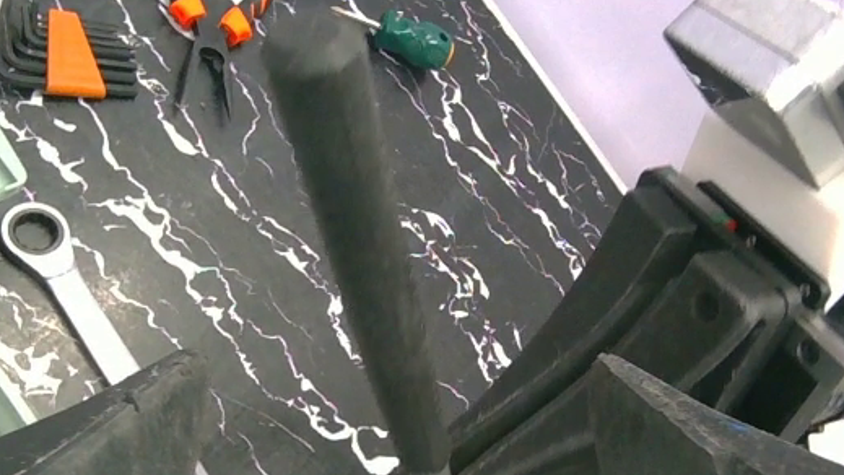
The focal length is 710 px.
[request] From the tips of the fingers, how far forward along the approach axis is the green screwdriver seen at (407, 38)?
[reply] 0.404m
